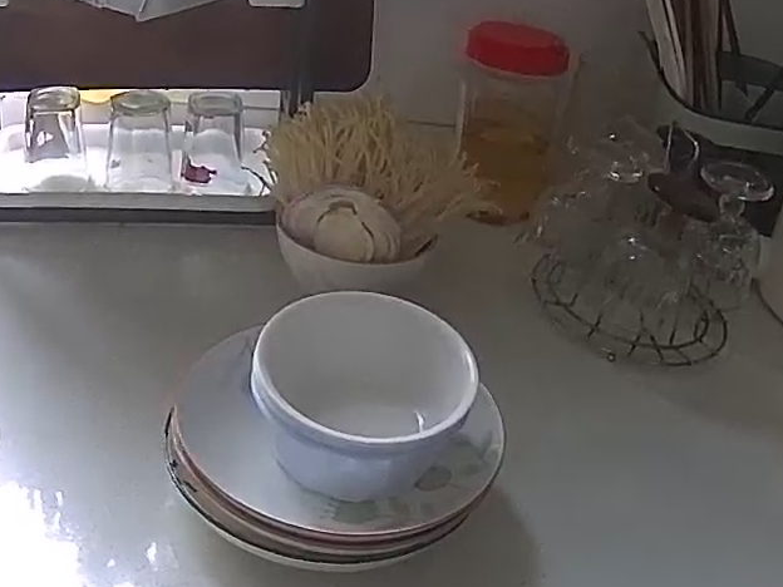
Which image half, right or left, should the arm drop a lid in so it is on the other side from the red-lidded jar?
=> left
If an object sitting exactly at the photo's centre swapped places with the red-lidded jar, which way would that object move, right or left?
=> right
